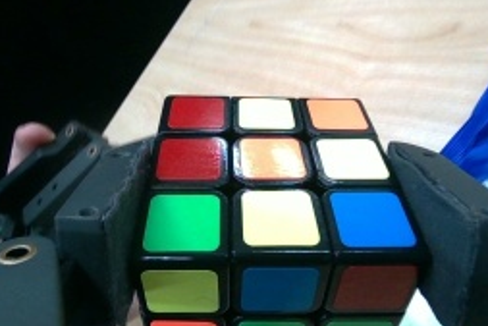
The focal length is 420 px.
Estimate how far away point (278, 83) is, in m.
0.35
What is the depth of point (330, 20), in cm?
34.9
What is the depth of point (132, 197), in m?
0.08
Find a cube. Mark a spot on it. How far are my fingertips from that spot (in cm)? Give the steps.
Where the fingertips would meet: at (267, 170), depth ~ 11.2 cm
Cube: at (274, 234), depth ~ 7.9 cm
Forward = object depth - fingertip depth = 7.9 - 11.2 = -3.3 cm
Right of the fingertips ~ -0.1 cm
Down from the fingertips ~ 1.0 cm
Distance = sqrt(forward**2 + right**2 + down**2) = sqrt((-3.3)**2 + (-0.1)**2 + 1.0**2) = 3.4 cm
